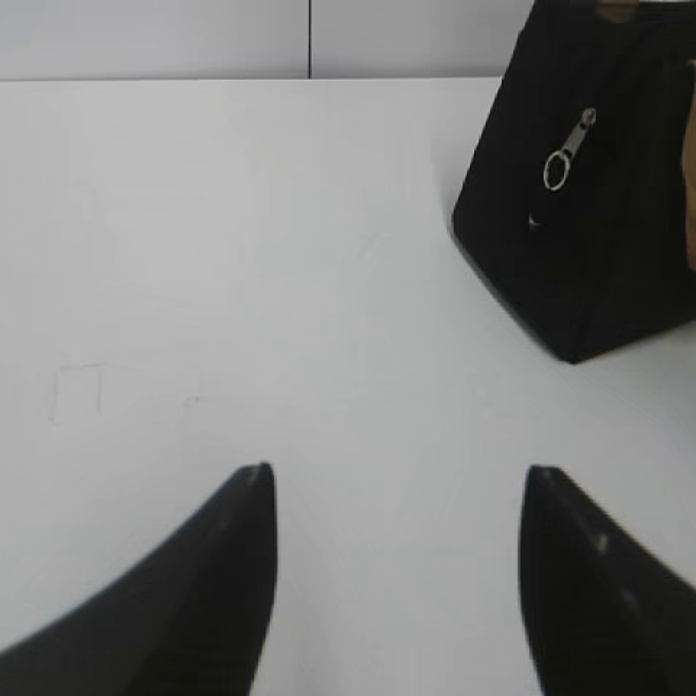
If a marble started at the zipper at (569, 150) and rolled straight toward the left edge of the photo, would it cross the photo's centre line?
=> yes
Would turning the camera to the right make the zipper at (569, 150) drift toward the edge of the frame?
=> no
